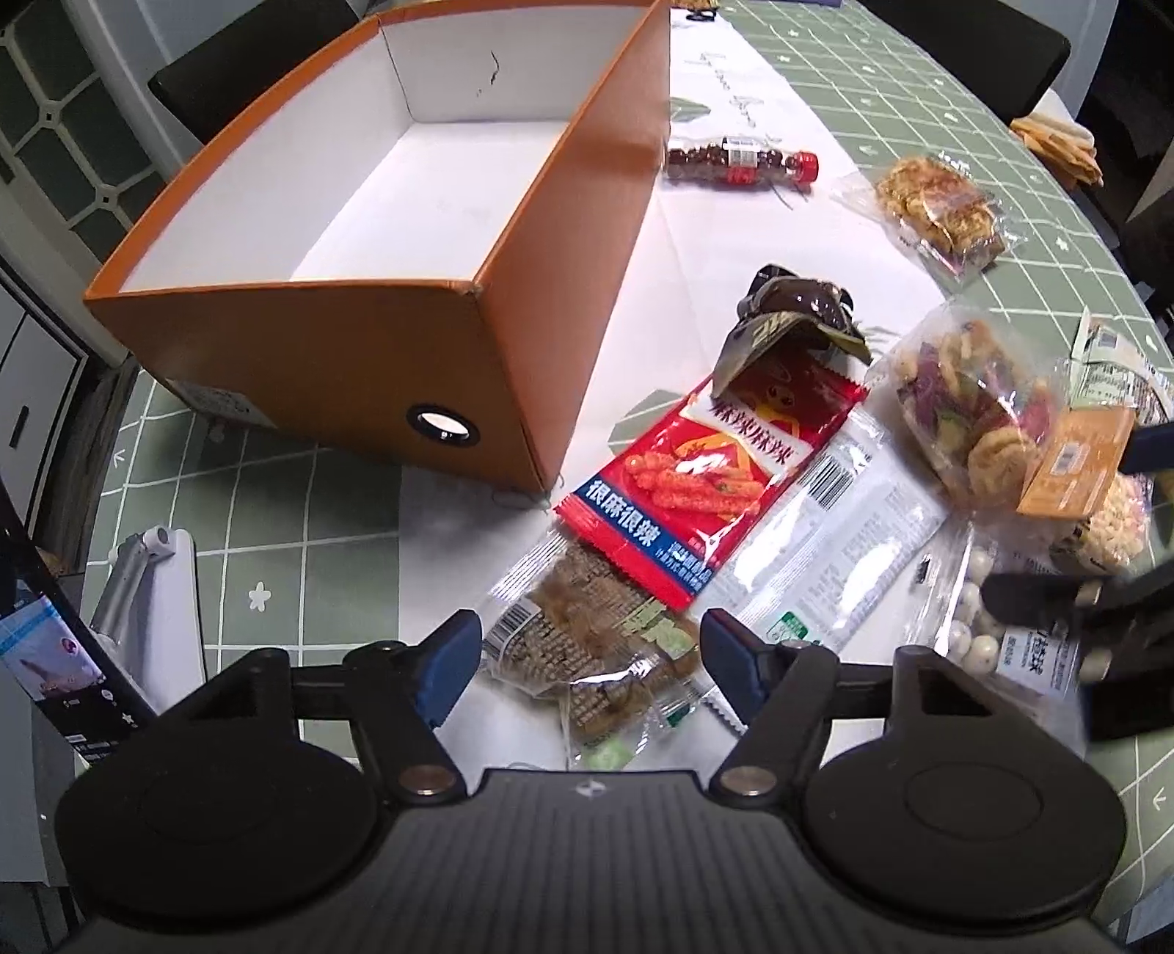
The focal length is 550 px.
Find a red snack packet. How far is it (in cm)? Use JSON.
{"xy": [670, 508], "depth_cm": 20.6}
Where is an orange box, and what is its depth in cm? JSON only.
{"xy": [397, 249], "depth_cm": 29.7}
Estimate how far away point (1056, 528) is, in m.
0.175
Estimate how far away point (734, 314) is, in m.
0.257
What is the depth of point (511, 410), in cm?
16.6
